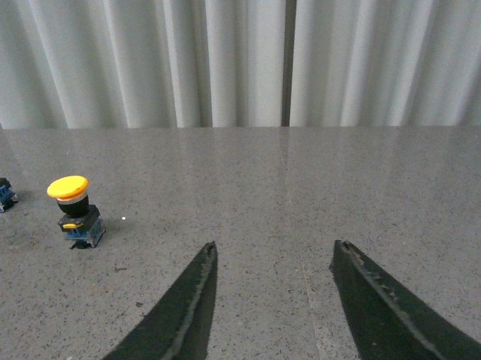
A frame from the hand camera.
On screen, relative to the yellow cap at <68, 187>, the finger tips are lower.
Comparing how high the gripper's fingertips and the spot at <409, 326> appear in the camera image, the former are higher.
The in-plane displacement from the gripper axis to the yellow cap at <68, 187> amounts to 18.8 centimeters left and 8.9 centimeters down.
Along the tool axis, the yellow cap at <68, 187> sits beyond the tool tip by 18.9 centimeters.
